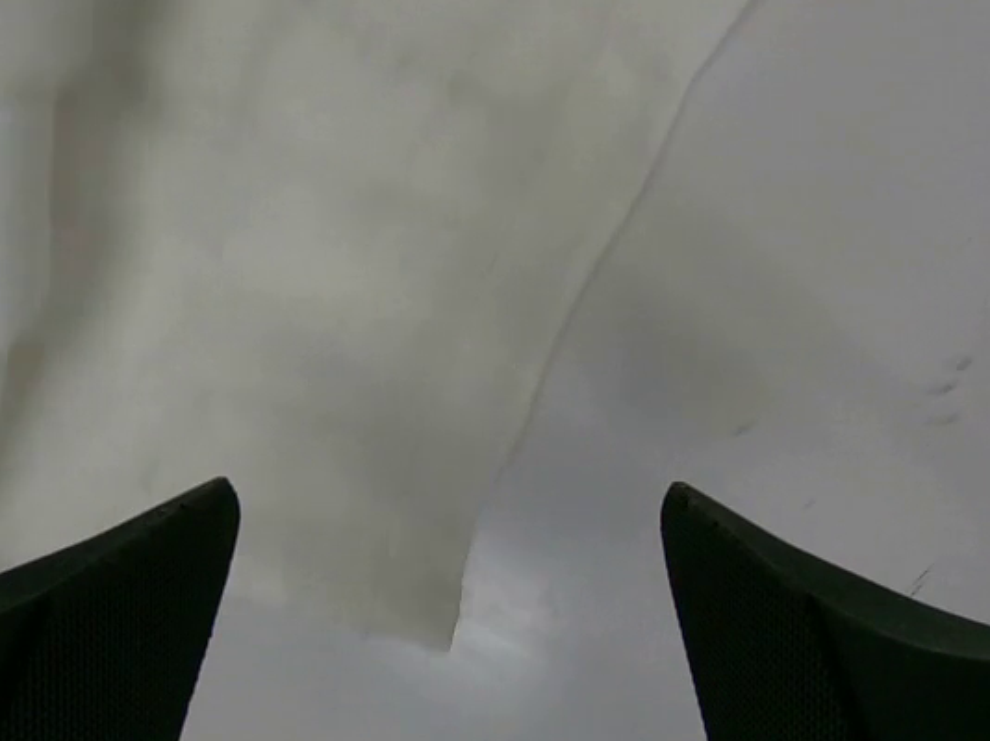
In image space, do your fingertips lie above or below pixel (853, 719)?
Above.
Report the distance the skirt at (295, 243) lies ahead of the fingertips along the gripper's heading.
About 99 millimeters.
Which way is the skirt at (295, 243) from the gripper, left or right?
Left.
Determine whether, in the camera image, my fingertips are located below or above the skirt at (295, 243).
Below.
